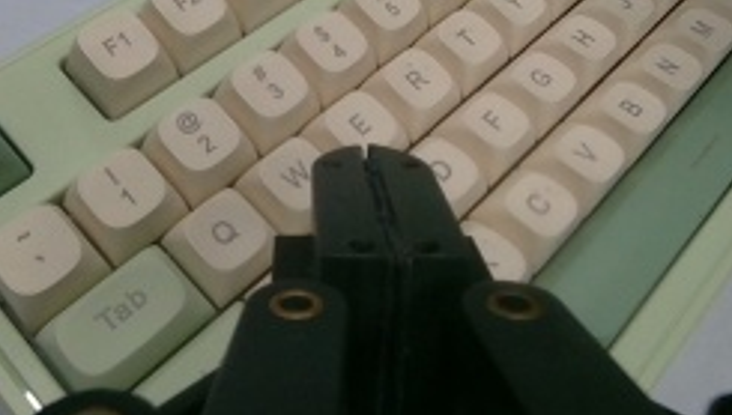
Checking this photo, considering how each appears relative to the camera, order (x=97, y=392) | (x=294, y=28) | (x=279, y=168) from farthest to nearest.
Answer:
(x=294, y=28) > (x=279, y=168) > (x=97, y=392)

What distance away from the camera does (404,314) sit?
0.078 metres

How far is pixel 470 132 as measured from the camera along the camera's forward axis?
5.66 inches

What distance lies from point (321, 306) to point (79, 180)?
68mm

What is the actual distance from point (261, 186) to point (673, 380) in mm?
104

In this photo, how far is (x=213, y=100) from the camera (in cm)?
13.8

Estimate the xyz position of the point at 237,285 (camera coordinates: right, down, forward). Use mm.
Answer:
(-24, 14, 120)

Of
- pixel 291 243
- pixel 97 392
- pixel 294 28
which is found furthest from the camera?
pixel 294 28

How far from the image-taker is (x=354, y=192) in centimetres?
8.9

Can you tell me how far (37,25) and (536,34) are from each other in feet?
0.450

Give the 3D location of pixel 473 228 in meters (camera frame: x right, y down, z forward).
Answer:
(0.021, 0.004, 0.134)

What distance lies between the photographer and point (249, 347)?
6.5 centimetres

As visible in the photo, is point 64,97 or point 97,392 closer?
point 97,392

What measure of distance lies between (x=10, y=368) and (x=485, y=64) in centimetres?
11.9

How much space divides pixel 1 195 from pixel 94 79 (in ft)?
0.098

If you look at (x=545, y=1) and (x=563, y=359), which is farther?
(x=545, y=1)

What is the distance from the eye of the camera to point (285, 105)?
135 millimetres

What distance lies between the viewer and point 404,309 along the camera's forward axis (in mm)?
78

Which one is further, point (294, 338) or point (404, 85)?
point (404, 85)

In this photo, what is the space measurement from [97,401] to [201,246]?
5.9 centimetres

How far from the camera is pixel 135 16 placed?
0.468ft

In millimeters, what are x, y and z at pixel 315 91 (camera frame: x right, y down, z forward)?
(-11, -26, 142)

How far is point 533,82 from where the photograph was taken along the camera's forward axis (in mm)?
153
